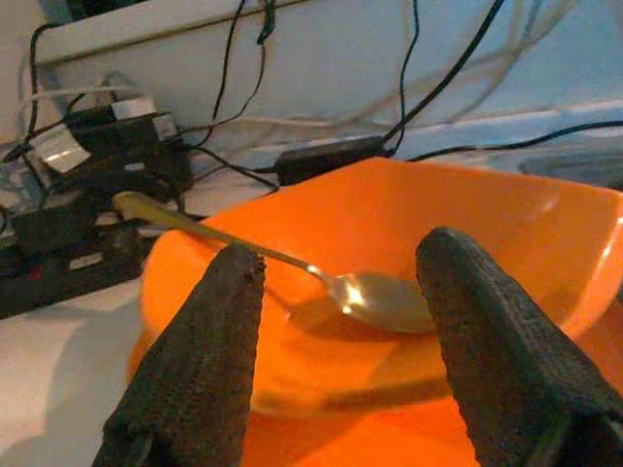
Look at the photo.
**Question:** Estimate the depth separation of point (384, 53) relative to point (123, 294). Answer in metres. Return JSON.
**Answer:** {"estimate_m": 0.114}

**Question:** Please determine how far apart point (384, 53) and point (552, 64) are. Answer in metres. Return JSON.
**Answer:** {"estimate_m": 0.177}

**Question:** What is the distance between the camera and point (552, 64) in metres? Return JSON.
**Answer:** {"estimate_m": 0.417}

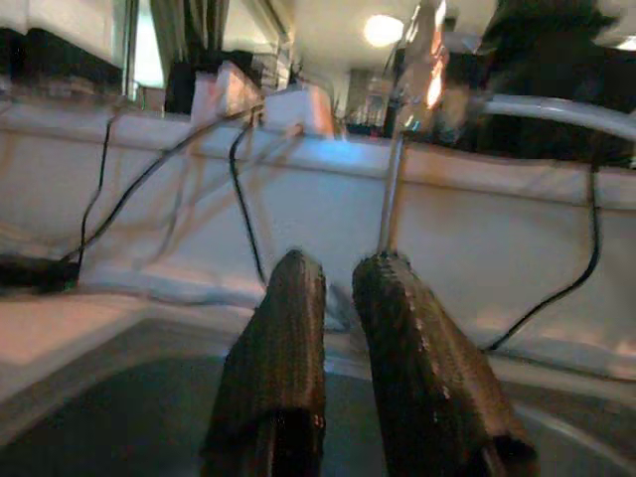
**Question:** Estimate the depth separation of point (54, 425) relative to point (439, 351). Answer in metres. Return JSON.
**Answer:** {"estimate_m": 0.237}

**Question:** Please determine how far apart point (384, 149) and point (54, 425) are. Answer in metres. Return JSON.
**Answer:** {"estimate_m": 0.395}

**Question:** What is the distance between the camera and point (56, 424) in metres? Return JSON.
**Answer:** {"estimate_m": 0.302}

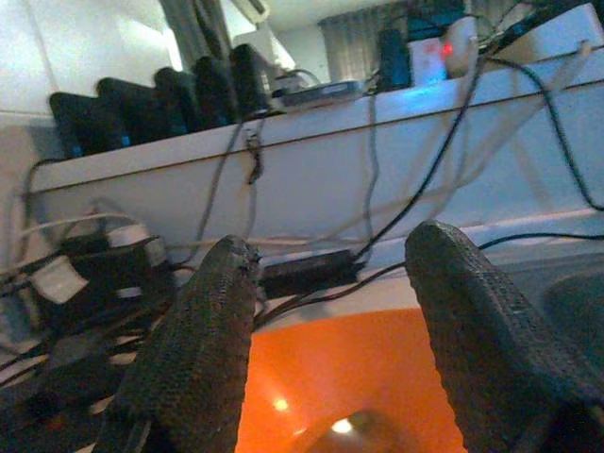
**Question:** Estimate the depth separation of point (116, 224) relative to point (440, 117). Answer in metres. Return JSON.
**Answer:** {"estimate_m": 0.096}

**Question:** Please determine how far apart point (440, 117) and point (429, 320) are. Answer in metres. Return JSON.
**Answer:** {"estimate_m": 0.454}

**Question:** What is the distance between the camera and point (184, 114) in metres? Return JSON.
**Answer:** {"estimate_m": 0.591}

